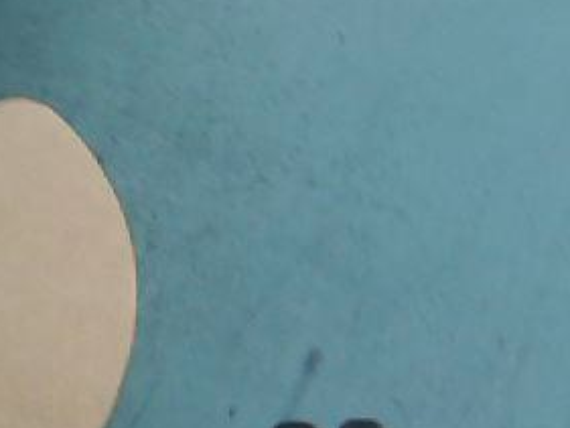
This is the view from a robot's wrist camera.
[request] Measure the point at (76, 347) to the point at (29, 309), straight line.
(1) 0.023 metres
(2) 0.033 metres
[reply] (1)
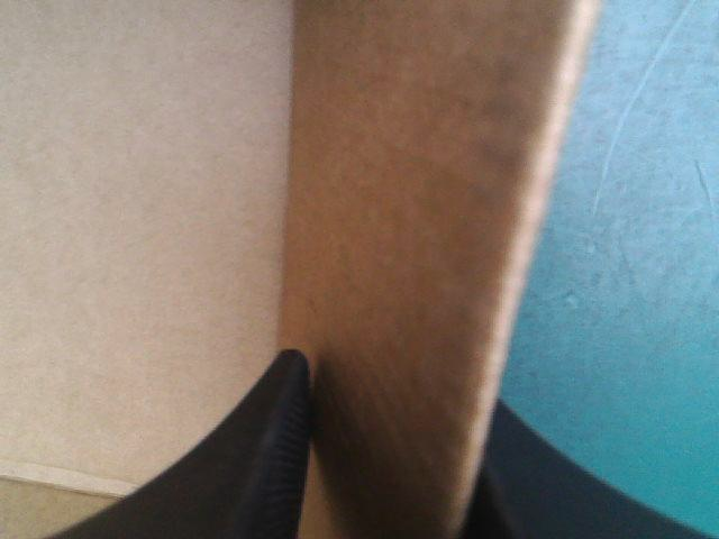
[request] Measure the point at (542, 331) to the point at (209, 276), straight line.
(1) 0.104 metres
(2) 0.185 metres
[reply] (1)
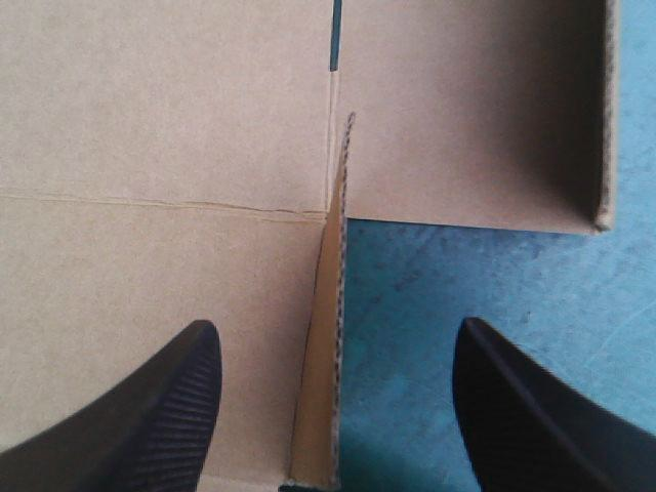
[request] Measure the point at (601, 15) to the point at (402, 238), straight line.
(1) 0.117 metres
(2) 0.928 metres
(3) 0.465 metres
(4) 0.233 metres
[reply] (1)
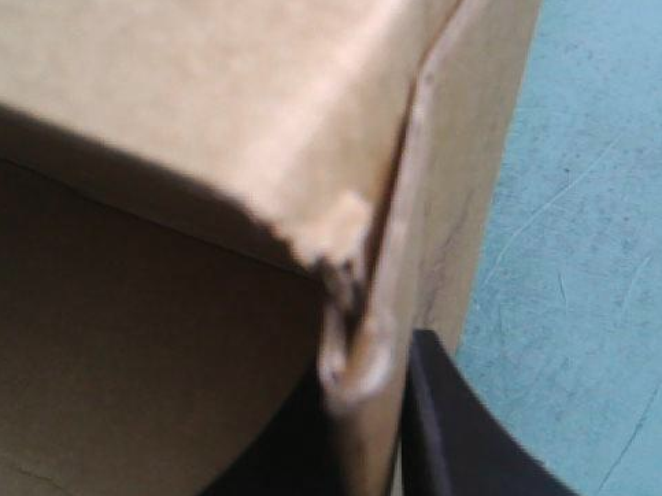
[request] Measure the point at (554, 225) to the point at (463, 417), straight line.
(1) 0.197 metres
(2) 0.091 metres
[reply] (1)
